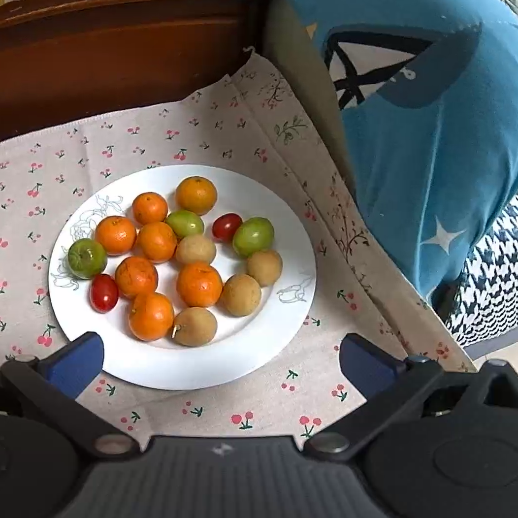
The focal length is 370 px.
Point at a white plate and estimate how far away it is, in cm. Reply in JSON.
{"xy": [243, 344], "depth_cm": 24.1}
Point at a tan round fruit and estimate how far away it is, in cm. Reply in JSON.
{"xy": [241, 295], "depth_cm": 24.7}
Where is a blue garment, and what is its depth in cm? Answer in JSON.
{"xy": [440, 144], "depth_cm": 15.2}
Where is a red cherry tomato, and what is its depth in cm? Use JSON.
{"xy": [104, 293], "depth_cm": 24.8}
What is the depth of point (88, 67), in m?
0.37
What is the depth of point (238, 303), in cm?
24.8
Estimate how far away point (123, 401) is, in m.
0.22
